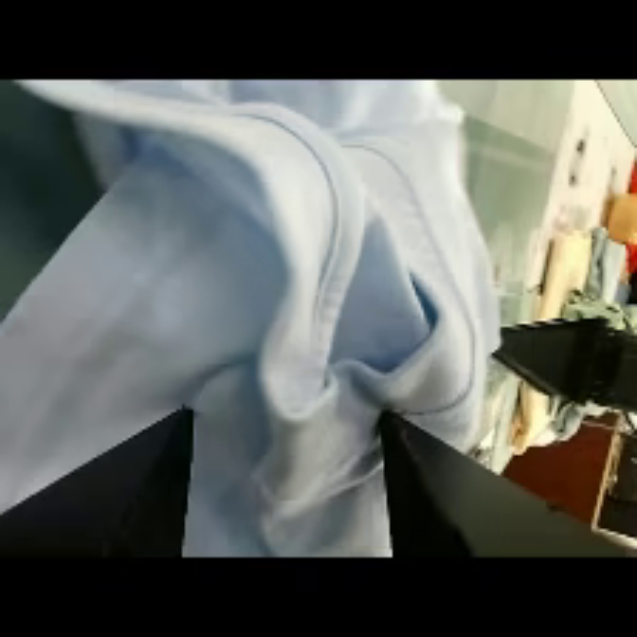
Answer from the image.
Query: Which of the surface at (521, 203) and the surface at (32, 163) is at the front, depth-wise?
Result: The surface at (32, 163) is nearer the lens.
